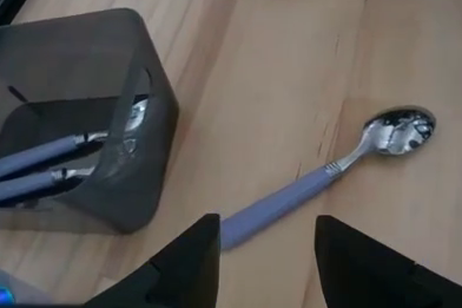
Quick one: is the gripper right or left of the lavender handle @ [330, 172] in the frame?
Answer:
left
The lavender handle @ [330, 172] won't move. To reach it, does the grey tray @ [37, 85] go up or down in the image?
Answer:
down
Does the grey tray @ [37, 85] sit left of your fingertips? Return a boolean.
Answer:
true
